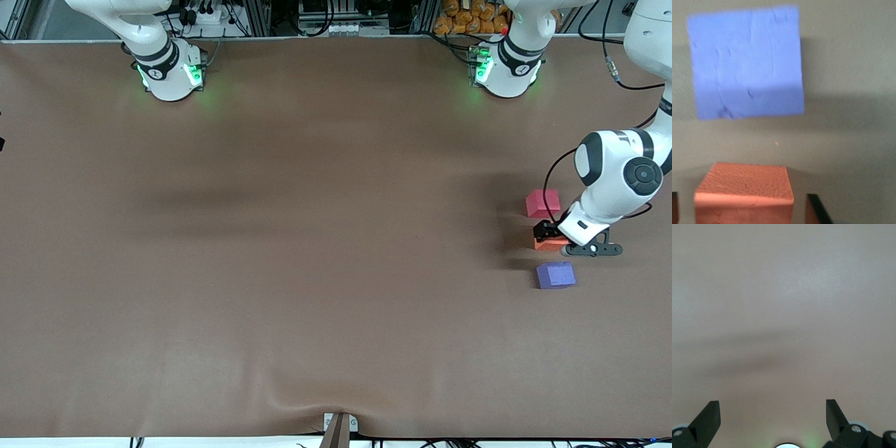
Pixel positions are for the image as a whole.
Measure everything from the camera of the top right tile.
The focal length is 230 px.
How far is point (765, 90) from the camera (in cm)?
12.9
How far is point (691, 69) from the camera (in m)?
0.188
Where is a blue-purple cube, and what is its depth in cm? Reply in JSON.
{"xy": [746, 62], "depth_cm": 12.8}
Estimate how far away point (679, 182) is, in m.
0.200
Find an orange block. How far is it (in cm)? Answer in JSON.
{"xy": [743, 213], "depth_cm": 13.9}
